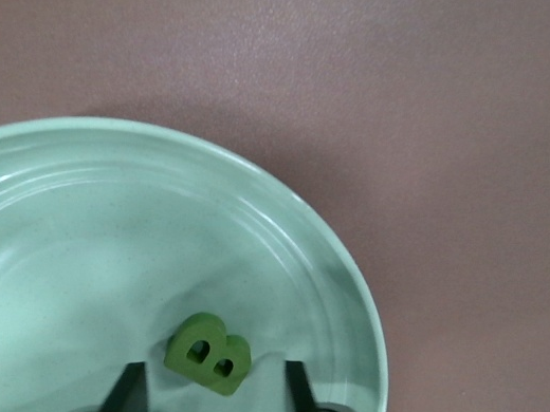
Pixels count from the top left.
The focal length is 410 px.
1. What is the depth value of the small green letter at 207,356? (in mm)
155
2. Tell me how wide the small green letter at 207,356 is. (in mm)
32
